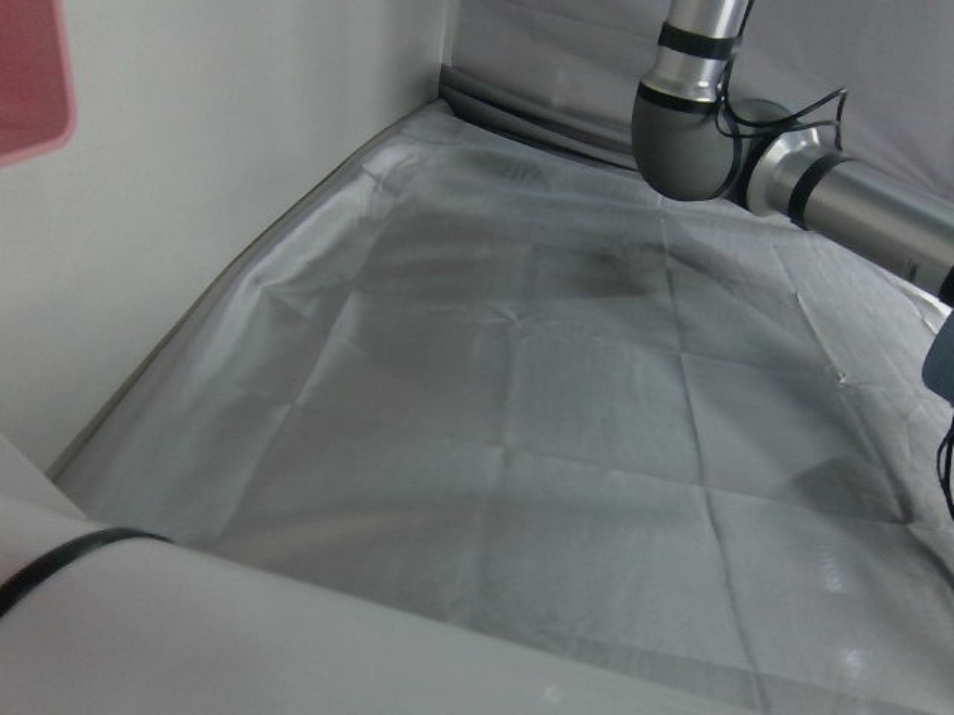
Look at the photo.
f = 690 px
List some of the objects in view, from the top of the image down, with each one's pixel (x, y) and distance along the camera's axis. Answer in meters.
gray fabric sheet: [579, 61]; 1.178 m
pink plastic container: [36, 94]; 0.277 m
gray fabric sheet: [480, 380]; 0.651 m

